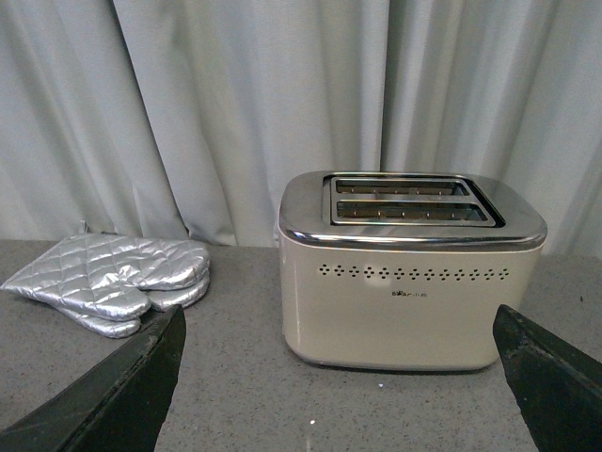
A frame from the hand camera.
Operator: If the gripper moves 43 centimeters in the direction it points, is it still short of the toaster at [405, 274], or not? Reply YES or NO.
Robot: NO
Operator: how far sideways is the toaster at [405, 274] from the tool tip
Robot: right by 8 centimeters
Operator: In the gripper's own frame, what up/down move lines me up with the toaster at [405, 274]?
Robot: down by 13 centimeters
